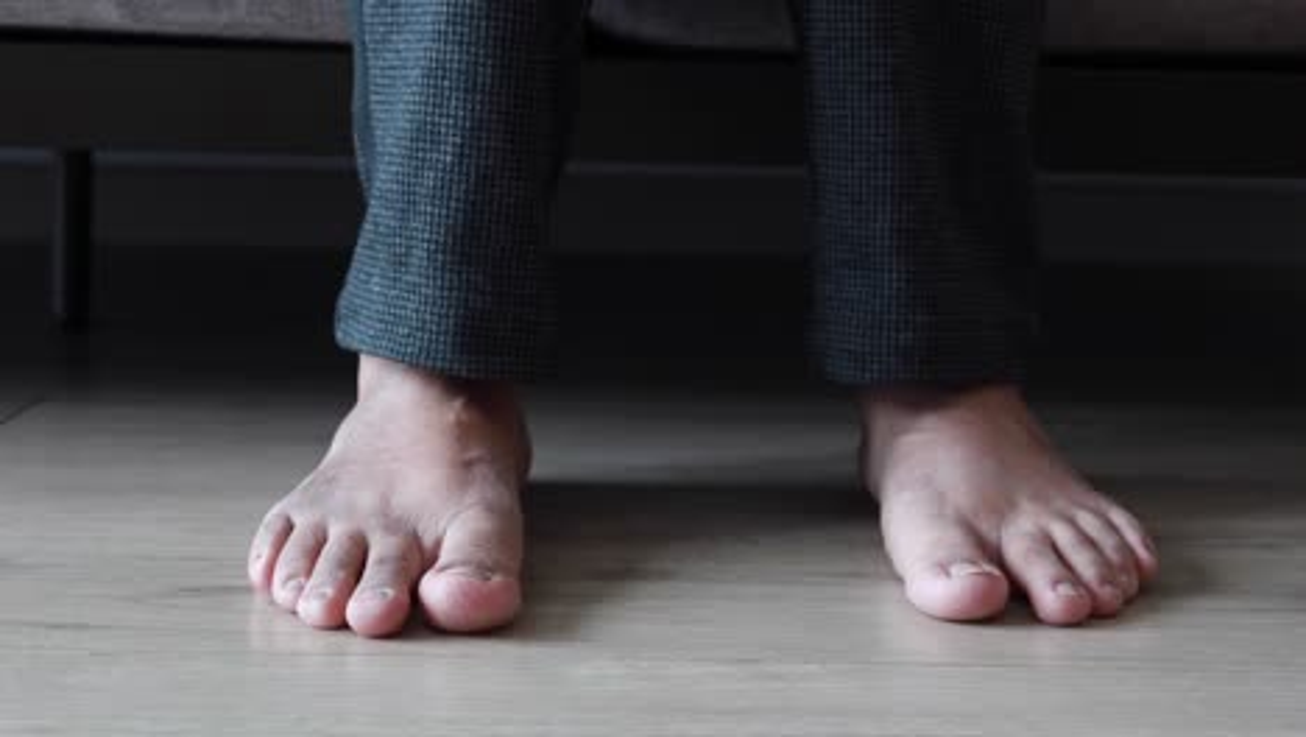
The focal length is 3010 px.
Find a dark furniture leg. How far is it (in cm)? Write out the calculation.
Pixel: (73, 238)
Edge pixels: (71, 330), (73, 149)
Span in the image = sqrt((73 - 71)^2 + (330 - 149)^2) = 181 px
Physical span: about 11.0 cm
Depth = focal length * physical span / span in the image = 3010 * 11.0 / 181 = 182.9 cm
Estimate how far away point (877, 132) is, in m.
1.198
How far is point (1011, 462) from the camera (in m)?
1.208
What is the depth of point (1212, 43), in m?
1.405
